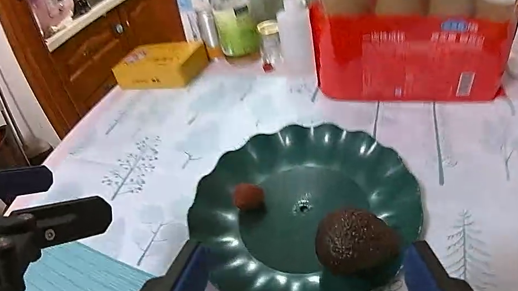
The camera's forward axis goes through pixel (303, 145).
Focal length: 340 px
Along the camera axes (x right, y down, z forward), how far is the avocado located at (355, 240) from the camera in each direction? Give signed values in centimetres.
[4.1, 7.0, 27.1]
